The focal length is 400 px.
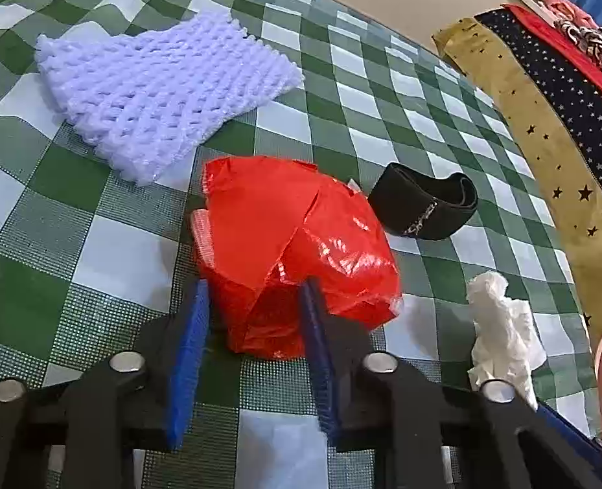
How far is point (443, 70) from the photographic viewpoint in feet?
1.22

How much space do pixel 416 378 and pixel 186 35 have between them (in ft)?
0.68

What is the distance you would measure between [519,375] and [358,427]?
108 mm

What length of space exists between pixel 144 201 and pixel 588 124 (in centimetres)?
66.9

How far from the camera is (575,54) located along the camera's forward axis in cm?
59.4

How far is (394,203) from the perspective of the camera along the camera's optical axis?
19.6cm

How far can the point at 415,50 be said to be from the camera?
1.204ft

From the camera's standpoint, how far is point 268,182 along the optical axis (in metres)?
0.14

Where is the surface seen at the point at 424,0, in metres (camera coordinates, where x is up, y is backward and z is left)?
(0.866, -1.218, -0.484)

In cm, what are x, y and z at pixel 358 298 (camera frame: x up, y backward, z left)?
(-1.9, -13.4, -1.9)

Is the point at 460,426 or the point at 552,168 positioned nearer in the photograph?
the point at 460,426

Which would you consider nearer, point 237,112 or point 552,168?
point 237,112

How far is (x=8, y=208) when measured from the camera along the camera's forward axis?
0.11 meters

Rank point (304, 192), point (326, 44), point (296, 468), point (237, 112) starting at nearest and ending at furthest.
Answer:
point (296, 468) < point (304, 192) < point (237, 112) < point (326, 44)

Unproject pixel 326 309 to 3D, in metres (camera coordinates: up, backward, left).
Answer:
(-0.018, -0.109, -0.007)

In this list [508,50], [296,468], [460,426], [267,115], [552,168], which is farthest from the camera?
[508,50]

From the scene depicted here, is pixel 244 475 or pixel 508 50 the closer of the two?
pixel 244 475

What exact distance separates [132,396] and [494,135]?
1.238 feet

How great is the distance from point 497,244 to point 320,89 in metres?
0.16

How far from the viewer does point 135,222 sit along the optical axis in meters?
0.14

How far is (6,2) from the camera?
0.501ft

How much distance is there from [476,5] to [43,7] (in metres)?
1.54

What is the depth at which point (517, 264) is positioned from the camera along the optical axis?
236 mm
